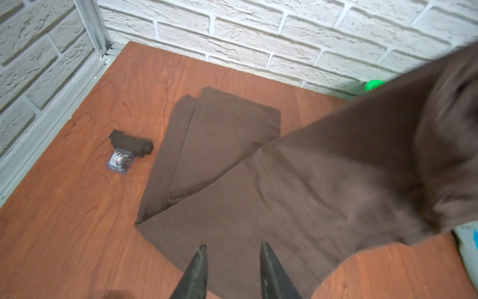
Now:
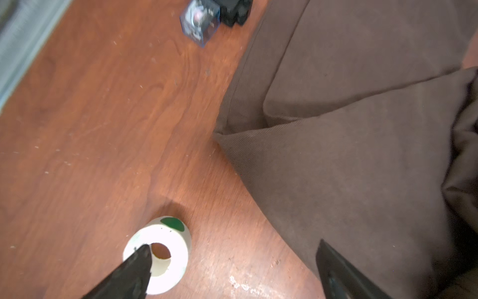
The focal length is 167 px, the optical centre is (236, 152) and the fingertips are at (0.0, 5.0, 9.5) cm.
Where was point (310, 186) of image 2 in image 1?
[207, 236]
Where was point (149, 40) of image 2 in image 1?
[85, 181]
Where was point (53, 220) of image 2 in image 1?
out of view
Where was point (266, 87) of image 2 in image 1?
[169, 183]
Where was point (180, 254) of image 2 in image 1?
out of view
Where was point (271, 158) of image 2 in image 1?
[171, 228]
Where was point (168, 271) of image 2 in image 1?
out of view
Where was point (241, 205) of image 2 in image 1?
[168, 271]
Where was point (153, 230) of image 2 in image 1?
out of view
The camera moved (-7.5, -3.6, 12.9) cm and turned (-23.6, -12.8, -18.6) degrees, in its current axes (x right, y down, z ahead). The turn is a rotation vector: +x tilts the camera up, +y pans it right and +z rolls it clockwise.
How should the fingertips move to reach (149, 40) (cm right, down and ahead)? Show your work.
Same point in image 1: (85, 181)
Lens distortion: small, but non-square pixels can throw off triangulation
Estimated depth: about 18.4 cm
Right of the camera: about -9.6 cm
Down from the camera: about -11.6 cm
Offset = (right, down, depth) - fingertips = (-9.6, -11.6, 18.4) - (0.0, 5.0, 9.5) = (-9.6, -16.6, 8.9) cm
If I closed now, would that point be between the fingertips? no
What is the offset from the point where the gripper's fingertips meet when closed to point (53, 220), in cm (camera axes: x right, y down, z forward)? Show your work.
Same point in image 1: out of view, so can't triangulate
Estimated depth: about 16.0 cm
Right of the camera: about -17.6 cm
Down from the camera: about 6.1 cm
Offset = (right, down, depth) - fingertips = (-17.6, 6.1, 16.0) - (0.0, 5.0, 9.5) = (-17.6, 1.1, 6.5) cm
If I closed now, would that point be between the fingertips? no
